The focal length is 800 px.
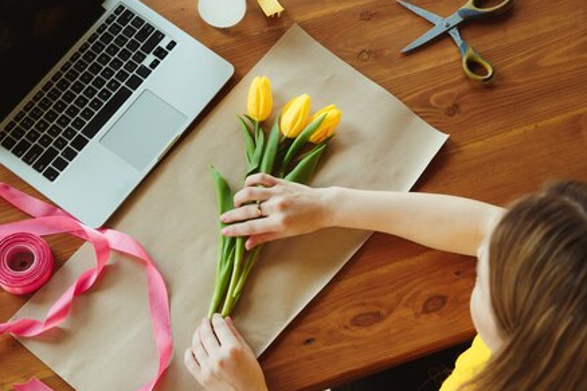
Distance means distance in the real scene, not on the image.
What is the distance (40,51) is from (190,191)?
0.89 feet

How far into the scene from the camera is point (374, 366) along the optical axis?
95cm

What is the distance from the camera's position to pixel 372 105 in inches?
42.4

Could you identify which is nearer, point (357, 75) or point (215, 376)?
point (215, 376)

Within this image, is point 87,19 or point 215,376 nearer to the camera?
point 215,376

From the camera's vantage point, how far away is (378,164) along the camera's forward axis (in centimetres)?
105

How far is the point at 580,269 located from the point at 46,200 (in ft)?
2.09

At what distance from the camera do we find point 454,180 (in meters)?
1.05

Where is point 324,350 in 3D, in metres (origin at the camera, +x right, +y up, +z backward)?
(0.04, -0.18, -0.95)

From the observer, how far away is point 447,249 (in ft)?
3.27

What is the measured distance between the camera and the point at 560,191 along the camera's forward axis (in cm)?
75

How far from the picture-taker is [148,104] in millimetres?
1053

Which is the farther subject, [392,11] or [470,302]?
[392,11]

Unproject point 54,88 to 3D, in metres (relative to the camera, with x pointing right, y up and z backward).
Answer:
(-0.31, 0.14, -1.04)

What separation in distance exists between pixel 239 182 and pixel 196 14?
0.26m

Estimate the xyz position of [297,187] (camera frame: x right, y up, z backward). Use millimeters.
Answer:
(5, 10, -999)

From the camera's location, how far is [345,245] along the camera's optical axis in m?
1.01

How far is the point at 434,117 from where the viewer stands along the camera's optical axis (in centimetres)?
108

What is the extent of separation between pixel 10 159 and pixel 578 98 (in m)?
0.76

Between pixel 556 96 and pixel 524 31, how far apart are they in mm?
106

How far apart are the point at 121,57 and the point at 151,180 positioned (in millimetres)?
183
